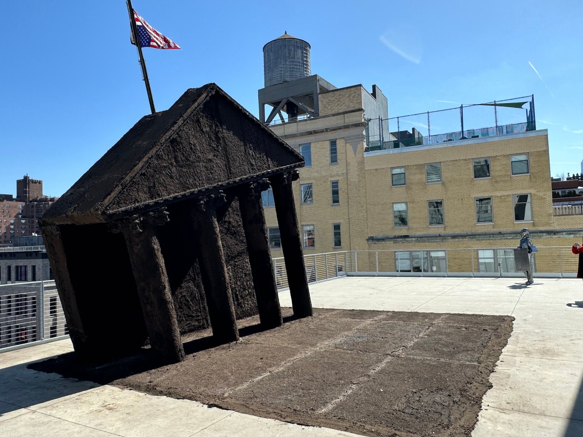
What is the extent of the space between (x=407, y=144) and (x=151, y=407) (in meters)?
33.4

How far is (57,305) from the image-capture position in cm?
947

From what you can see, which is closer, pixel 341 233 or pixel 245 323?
pixel 245 323

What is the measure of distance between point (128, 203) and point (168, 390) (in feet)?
8.40

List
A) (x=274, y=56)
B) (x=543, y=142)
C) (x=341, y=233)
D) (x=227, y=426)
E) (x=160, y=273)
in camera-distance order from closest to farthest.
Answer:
(x=227, y=426), (x=160, y=273), (x=543, y=142), (x=341, y=233), (x=274, y=56)

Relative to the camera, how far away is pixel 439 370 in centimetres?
587

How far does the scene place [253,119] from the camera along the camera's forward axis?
879cm

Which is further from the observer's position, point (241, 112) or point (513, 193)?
point (513, 193)

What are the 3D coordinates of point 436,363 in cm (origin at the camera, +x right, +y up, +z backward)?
(207, -207, -617)

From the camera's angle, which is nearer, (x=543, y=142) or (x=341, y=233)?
(x=543, y=142)

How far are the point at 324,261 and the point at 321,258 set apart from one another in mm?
470

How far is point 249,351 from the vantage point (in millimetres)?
7127

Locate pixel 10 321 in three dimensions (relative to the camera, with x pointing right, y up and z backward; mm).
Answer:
(-5510, -2024, -8442)

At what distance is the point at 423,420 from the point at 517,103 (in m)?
32.1

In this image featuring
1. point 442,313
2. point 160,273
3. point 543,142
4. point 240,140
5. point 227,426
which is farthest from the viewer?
point 543,142

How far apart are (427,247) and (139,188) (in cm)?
3072

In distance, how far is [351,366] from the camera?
6.17m

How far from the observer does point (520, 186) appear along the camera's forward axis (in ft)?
104

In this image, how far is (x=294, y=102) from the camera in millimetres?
39885

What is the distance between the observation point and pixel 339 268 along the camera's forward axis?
1366 inches

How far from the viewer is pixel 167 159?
674 centimetres

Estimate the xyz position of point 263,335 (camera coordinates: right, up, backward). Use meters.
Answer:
(-0.53, -2.23, -8.25)

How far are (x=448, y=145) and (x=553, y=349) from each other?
94.2 ft
